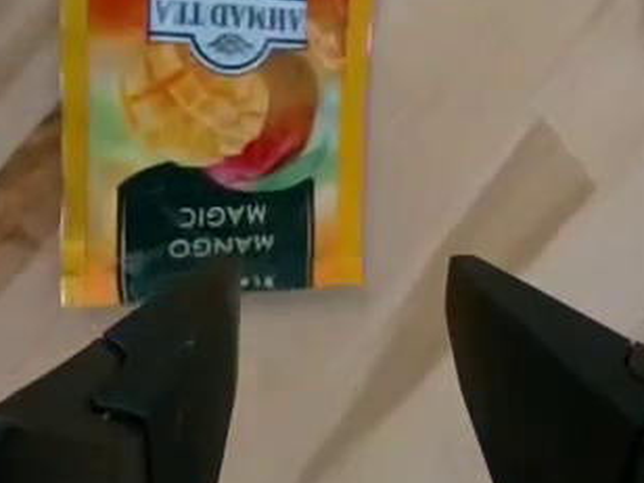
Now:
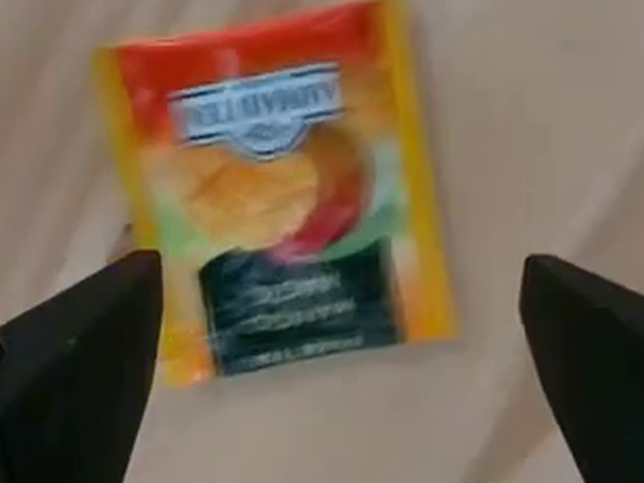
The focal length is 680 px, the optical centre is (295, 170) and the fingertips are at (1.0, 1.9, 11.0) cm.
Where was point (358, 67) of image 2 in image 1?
[325, 6]
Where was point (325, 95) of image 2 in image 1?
[290, 23]
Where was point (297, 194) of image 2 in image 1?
[245, 117]
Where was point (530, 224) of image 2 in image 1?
[428, 193]
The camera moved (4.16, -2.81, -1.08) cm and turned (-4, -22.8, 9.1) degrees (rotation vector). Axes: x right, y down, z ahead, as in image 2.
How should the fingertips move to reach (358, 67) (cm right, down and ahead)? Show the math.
Match in image 1: (325, 6)
Lens distortion: small
Without the rotation = (325, 6) rotated by (4, 22.8, -9.1) degrees = (584, -91)
Disparity in x = 584 − 358 = 226 px
Pixels from centre = 584 − 295 = 289 px
Depth = (focal length × move right − pixels from centre × move ahead) / disparity = (680 × 4.16 − 289 × (-1.08)) / 226 = (2828.8 − (-312.12)) / 226 = 3140.92 / 226 = 13.9 cm
Right of the camera = (x − centre x) × depth / focal length = (358 − 295) × 13.9 / 680 = 1.3 cm
Down from the camera = (y − centre y) × depth / focal length = (67 − 170) × 13.9 / 680 = -2.1 cm
From the fingertips = (right, down, depth) − fingertips = (1.3, -2.1, 13.9) − (1.0, 1.9, 11.0) = (0.3, -4.0, 2.9) cm
If I closed now, would that point be between the fingertips? no
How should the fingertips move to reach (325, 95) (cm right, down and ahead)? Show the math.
Match in image 1: (290, 23)
Lens distortion: small
Without the rotation = (290, 23) rotated by (4, 22.8, -9.1) degrees = (546, -61)
Disparity in x = 546 − 325 = 221 px
Pixels from centre = 546 − 295 = 251 px
Depth = (focal length × move right − pixels from centre × move ahead) / disparity = (680 × 4.16 − 251 × (-1.08)) / 221 = (2828.8 − (-271.08)) / 221 = 3099.88 / 221 = 14.0 cm
Right of the camera = (x − centre x) × depth / focal length = (325 − 295) × 14.0 / 680 = 0.6 cm
Down from the camera = (y − centre y) × depth / focal length = (95 − 170) × 14.0 / 680 = -1.5 cm
From the fingertips = (right, down, depth) − fingertips = (0.6, -1.5, 14.0) − (1.0, 1.9, 11.0) = (-0.4, -3.4, 3.0) cm
If I closed now, would that point be between the fingertips? no
